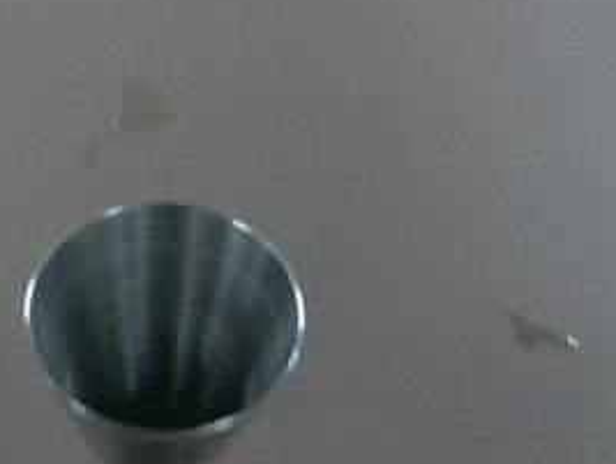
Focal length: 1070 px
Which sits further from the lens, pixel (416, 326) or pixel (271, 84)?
pixel (271, 84)
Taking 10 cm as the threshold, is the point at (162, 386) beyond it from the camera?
yes
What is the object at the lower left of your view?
It's a shiny, round metal container that looks like a cup, with its open top showing.
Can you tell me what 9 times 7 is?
9 times 7 is 63.
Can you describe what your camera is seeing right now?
I'm looking at a plain, greyish-brown surface with a shiny metal cup-shaped container on it, open at the top. There are also two small patches on the surface that look like wet spots or stains, each with a bright glint.
